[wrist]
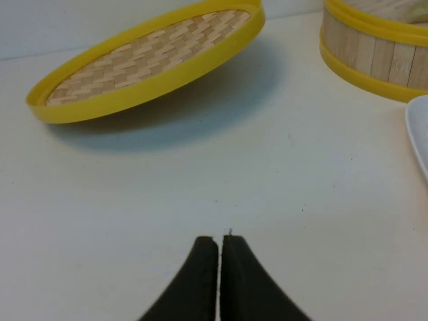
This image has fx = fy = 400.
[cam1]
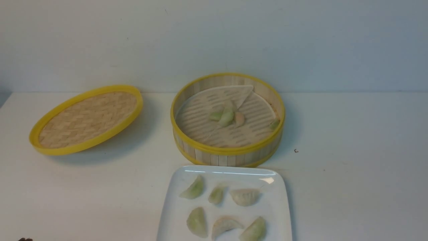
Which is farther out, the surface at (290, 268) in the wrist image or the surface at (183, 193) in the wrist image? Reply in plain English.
Between the surface at (290, 268) in the wrist image and the surface at (183, 193) in the wrist image, the more distant from the lens is the surface at (183, 193) in the wrist image.
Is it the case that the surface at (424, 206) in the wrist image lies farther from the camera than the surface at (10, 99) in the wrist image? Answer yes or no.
no
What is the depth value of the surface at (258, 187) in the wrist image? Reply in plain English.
The surface at (258, 187) in the wrist image lies at roughly 31.5 cm from the camera.
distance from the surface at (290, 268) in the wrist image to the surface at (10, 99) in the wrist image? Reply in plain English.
A string stretched from the surface at (290, 268) in the wrist image to the surface at (10, 99) in the wrist image would measure 37.6 cm.
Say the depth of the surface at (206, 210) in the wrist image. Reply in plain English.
The distance between the lens and the surface at (206, 210) in the wrist image is 30.2 cm.
